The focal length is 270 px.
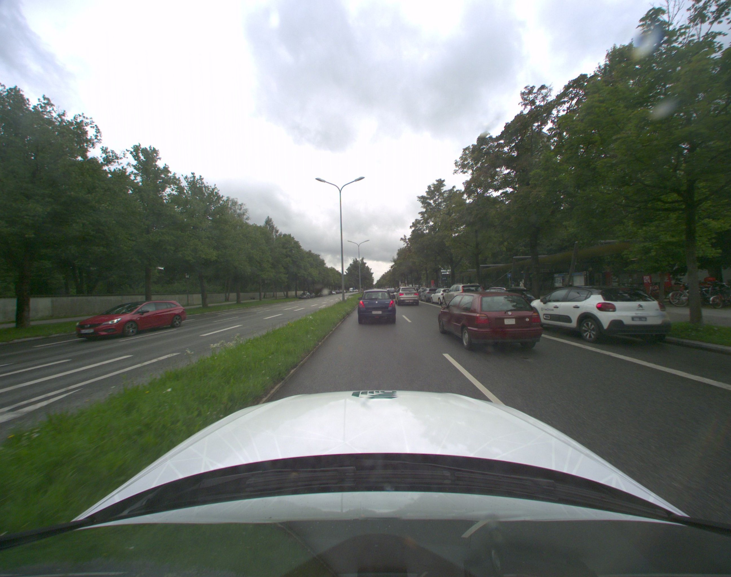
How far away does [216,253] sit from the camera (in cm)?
2560

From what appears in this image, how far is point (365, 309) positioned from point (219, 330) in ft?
20.5

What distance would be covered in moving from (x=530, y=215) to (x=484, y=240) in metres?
8.64

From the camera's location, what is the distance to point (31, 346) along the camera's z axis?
1067 centimetres

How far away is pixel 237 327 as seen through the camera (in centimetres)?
1251

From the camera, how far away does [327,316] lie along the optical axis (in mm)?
11912

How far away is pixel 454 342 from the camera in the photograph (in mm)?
7558

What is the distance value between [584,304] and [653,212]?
3682 mm

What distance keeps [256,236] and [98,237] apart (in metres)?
20.1

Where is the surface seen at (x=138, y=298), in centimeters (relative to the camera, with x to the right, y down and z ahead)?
(-2910, 140, 3435)

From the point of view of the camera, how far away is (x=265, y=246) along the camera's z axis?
129 ft

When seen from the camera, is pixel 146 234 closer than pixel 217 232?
Yes

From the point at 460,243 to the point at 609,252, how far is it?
12.0 m

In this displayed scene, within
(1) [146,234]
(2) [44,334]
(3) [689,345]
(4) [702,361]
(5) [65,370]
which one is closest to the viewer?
(4) [702,361]

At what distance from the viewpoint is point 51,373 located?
5.94 m

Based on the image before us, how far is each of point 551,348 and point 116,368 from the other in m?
9.89

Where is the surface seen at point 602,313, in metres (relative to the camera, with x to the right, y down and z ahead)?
(5.81, 0.66, 6.86)

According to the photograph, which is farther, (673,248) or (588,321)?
(673,248)

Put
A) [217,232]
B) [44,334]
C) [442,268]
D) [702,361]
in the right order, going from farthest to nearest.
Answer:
1. [442,268]
2. [217,232]
3. [44,334]
4. [702,361]

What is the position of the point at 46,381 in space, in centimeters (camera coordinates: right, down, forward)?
(-632, 181, 534)

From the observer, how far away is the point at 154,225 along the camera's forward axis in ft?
71.5

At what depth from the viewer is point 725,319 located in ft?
29.1

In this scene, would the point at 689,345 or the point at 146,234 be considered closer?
the point at 689,345
